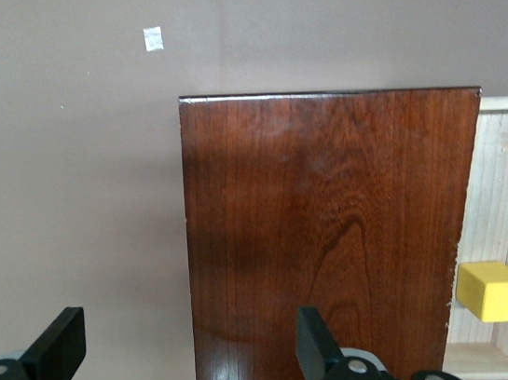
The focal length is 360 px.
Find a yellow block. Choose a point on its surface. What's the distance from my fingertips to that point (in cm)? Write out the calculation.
Where the fingertips would meet: pixel (189, 316), depth ≈ 16.4 cm
Yellow block: pixel (482, 285), depth ≈ 39.8 cm
Forward = object depth - fingertip depth = 39.8 - 16.4 = 23.4 cm
Right of the fingertips ≈ 31.0 cm
Down from the fingertips ≈ 5.5 cm
Distance = √(forward² + right² + down²) = √(23.4² + 31.0² + 5.5²) = 39.2 cm
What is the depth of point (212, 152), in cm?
32.2
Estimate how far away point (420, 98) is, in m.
0.304
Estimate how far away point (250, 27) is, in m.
0.490
